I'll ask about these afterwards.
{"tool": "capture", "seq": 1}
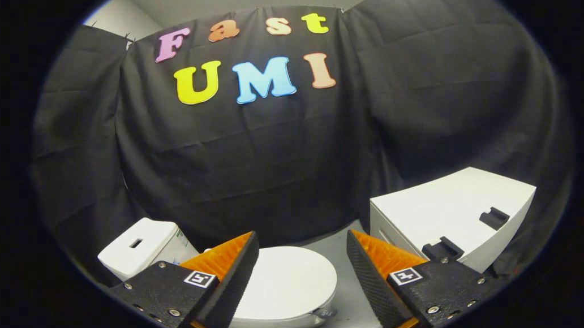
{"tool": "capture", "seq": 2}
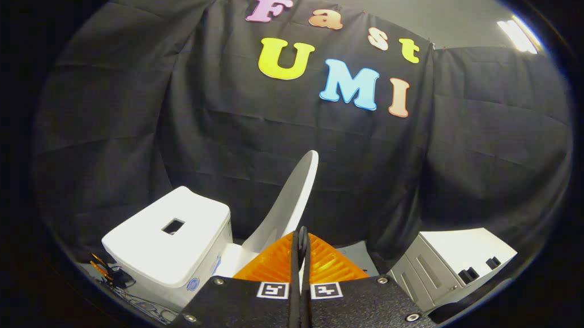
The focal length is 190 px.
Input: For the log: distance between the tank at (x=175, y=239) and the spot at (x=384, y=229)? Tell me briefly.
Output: I get 1.331 meters.
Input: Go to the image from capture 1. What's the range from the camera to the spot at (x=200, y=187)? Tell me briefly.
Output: The camera is 1.008 meters from the spot at (x=200, y=187).
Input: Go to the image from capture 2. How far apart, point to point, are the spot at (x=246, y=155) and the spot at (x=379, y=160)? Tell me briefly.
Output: I get 0.832 meters.
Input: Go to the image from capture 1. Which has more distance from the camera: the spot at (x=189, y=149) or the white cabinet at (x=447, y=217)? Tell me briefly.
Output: The farther one is the spot at (x=189, y=149).
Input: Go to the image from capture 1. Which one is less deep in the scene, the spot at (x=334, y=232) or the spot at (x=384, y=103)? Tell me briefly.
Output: the spot at (x=384, y=103)
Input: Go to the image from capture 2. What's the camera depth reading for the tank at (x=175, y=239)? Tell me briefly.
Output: Roughly 0.289 meters from the viewpoint.
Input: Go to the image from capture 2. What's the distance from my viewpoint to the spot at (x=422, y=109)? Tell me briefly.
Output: Its depth is about 1.070 meters.
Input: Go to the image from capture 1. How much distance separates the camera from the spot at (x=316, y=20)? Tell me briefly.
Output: 1.086 meters from the camera.
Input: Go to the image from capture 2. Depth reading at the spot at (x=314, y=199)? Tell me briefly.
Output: That's 1.101 meters.
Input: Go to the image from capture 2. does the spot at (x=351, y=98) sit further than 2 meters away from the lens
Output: No.
